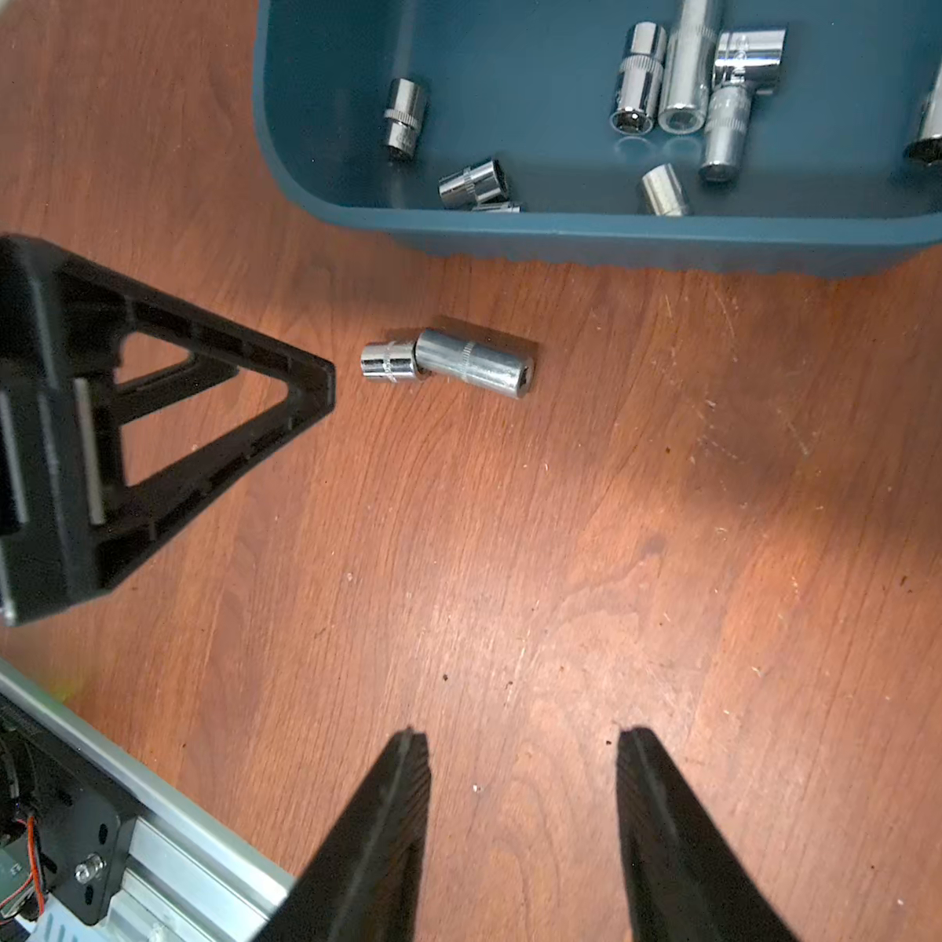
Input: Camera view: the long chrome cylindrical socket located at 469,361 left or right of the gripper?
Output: Left
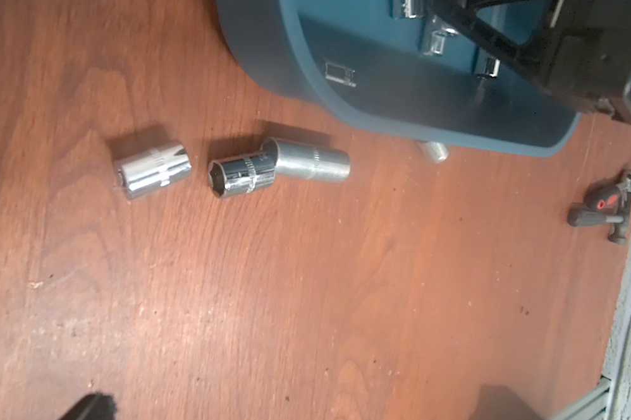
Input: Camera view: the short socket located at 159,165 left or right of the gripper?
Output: Left
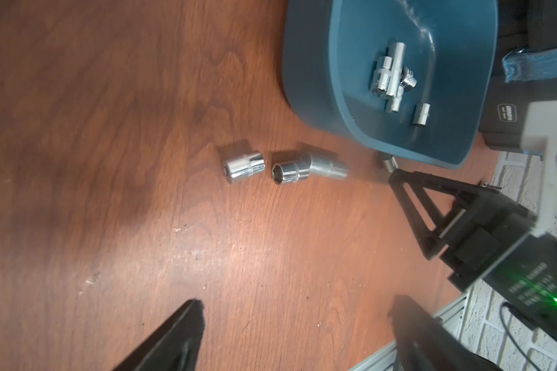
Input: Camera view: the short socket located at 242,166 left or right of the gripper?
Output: Left
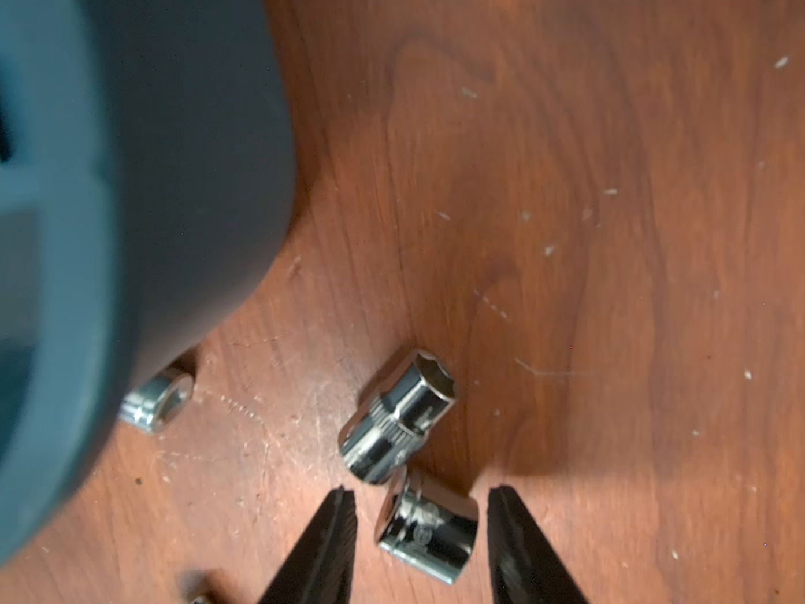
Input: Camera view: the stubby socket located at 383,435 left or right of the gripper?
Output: Left
